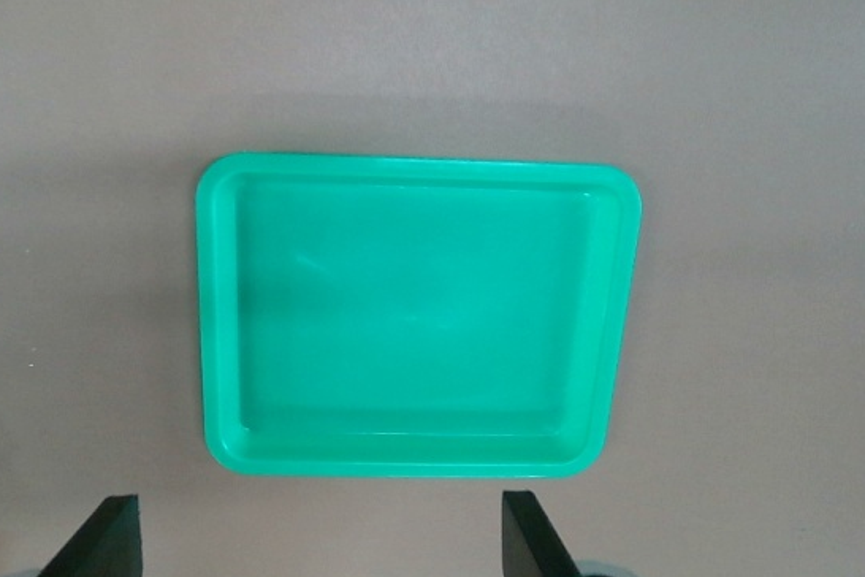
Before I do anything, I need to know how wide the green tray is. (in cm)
33.5 centimeters
